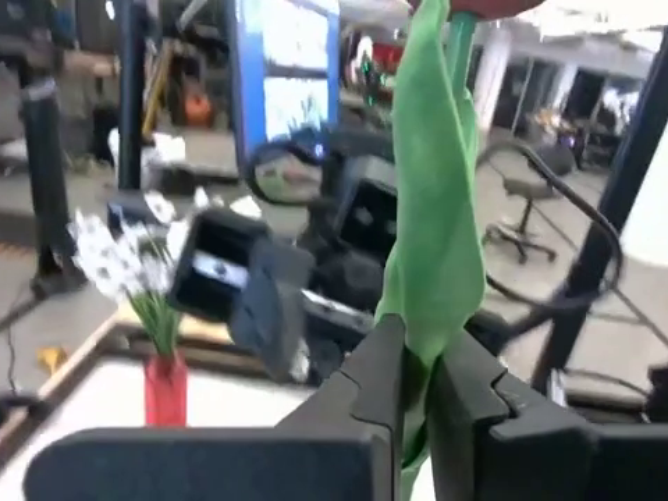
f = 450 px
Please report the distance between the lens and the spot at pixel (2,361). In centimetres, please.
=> 186.9
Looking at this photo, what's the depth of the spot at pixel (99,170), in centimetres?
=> 396.0
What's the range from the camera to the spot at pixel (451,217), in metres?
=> 0.083
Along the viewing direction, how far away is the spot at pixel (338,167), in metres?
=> 0.296
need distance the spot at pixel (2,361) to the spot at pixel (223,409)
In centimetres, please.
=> 166.8
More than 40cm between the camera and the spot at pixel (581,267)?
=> Yes.
